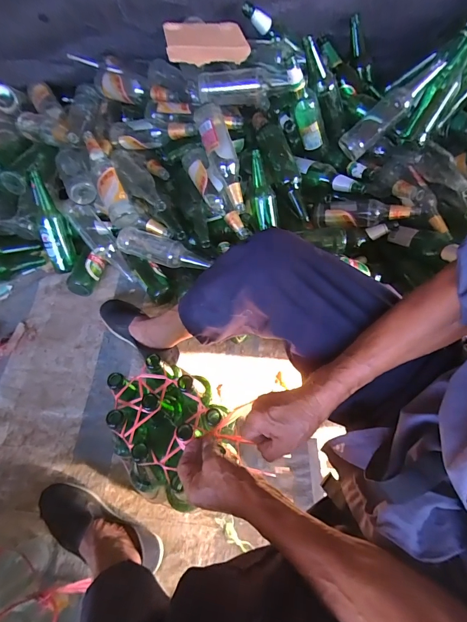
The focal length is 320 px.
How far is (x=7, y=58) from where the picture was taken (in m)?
0.96

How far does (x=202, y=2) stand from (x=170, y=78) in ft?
0.59

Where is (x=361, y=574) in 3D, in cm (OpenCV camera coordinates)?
(11.1, 22.9, 27.9)

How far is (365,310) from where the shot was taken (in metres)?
0.43

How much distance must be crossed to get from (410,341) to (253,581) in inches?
12.13

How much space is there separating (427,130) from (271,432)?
0.81 meters

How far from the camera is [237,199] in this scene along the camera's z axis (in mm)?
775

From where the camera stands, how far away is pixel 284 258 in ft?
1.47

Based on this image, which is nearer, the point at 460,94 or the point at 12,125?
the point at 460,94

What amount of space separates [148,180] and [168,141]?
0.12 m

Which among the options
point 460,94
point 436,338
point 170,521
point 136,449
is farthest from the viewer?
point 460,94

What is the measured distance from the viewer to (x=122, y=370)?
79.4 centimetres

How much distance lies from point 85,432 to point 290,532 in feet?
1.79

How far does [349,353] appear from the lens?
0.40 metres

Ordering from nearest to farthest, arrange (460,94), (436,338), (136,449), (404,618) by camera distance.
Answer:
(404,618), (436,338), (136,449), (460,94)

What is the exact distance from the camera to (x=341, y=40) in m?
0.86

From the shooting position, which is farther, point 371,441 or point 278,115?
point 278,115

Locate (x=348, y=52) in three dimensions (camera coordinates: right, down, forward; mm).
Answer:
(312, -705, 874)

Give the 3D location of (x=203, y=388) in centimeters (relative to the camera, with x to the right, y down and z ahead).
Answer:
(-5.6, 14.6, 60.2)

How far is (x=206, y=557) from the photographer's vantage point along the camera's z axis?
61.9 centimetres

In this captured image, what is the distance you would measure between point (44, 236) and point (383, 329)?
82.6 centimetres

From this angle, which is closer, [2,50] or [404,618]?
[404,618]

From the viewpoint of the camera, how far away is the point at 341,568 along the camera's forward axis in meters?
0.29
